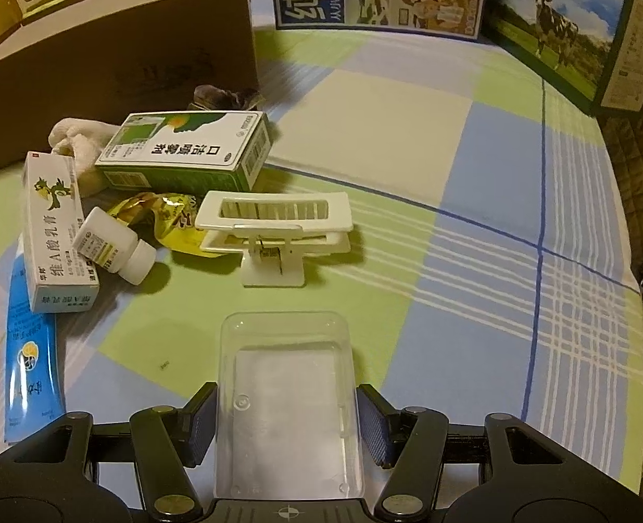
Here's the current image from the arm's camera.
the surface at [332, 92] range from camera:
35.1 centimeters
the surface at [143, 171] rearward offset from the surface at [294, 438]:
10.3 centimeters
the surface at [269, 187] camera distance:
26.9 centimeters
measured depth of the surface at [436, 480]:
6.3 centimeters
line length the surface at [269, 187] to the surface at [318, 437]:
18.2 centimeters
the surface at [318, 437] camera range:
13.3 centimeters
